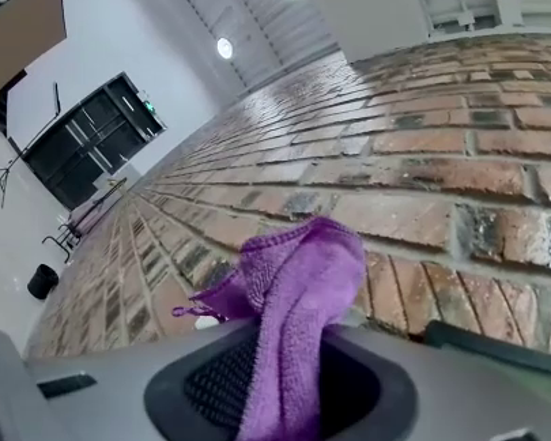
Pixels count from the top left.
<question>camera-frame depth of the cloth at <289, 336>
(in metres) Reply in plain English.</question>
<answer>The z-distance from the camera to the cloth at <289, 336> is 0.087 metres.</answer>
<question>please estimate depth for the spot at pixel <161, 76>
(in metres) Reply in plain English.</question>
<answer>Relative to the camera, the spot at pixel <161, 76> sits at a depth of 4.351 metres.</answer>
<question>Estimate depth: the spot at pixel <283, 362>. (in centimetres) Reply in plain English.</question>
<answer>The estimated depth of the spot at pixel <283, 362> from the camera is 8.3 centimetres.</answer>
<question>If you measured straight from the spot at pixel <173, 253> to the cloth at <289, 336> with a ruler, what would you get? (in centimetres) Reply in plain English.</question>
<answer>The actual distance between the spot at pixel <173, 253> and the cloth at <289, 336> is close to 31.1 centimetres.</answer>
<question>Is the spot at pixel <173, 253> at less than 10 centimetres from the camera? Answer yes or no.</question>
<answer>no</answer>
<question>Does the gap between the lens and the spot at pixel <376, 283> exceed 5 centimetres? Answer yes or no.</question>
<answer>yes</answer>
